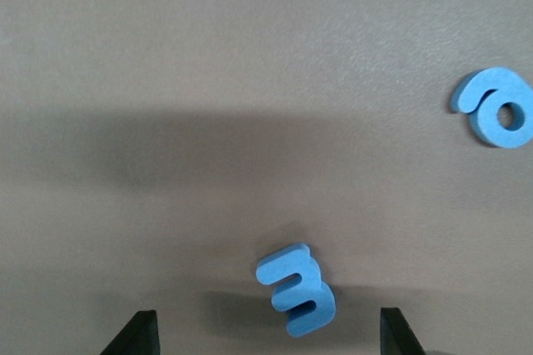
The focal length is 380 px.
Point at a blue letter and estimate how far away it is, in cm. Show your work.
Location: (297, 291)
Edge pixels: (277, 251), (317, 329)
Span in the image = √((317 − 277)² + (329 − 251)²) = 88 px
Actual span ≈ 3.7 cm
Depth = focal length × actual span ÷ span in the image = 380 × 3.7 ÷ 88 = 16.0 cm
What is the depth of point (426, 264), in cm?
16.3
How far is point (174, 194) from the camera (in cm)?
15.9
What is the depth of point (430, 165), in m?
0.155
